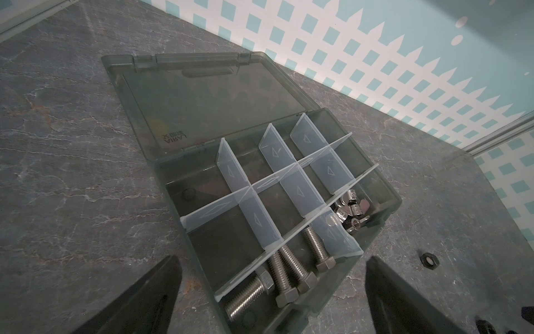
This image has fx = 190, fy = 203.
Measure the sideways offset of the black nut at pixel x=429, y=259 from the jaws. 26.6 cm to the right
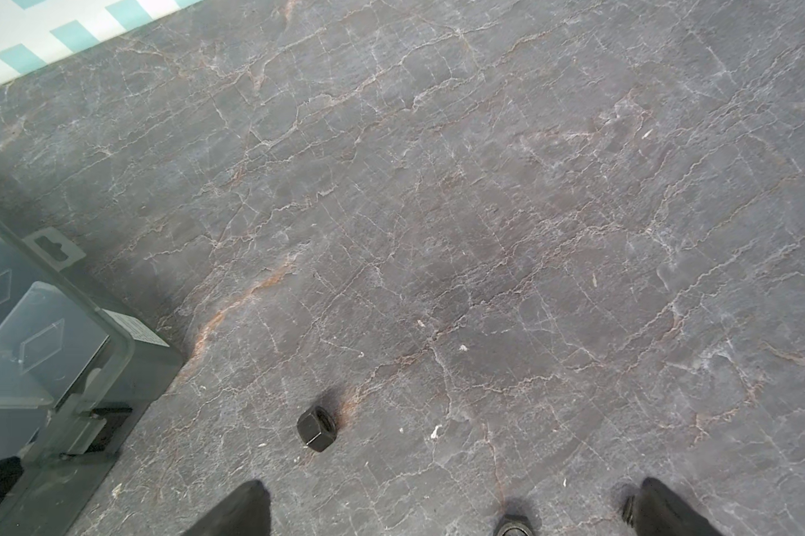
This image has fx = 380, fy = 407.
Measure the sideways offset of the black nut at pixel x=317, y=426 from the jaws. 7.1 cm to the left
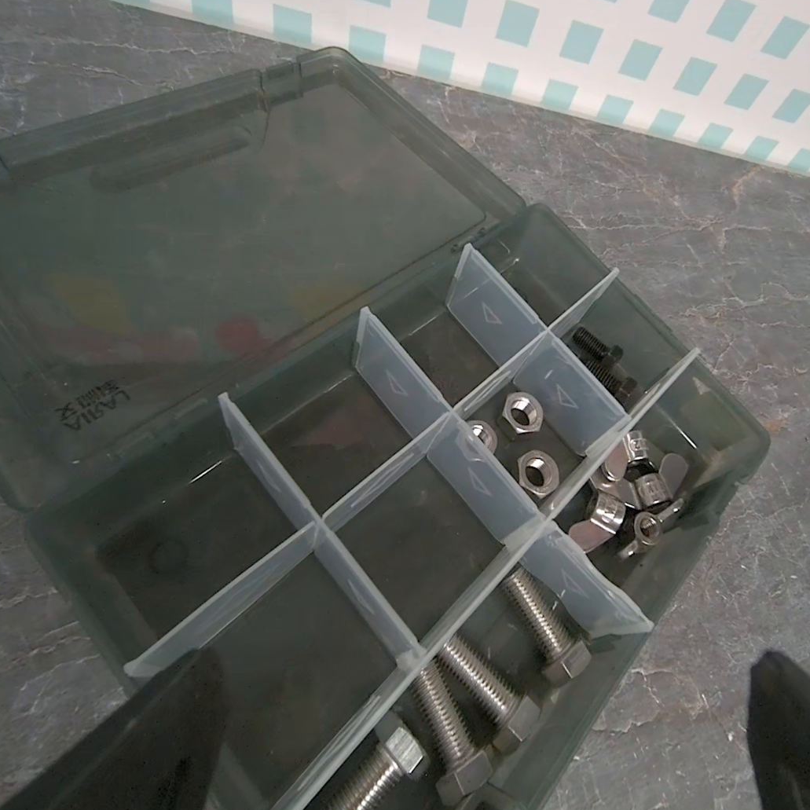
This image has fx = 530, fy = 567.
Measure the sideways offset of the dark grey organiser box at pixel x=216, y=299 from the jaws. 14.4 cm to the left
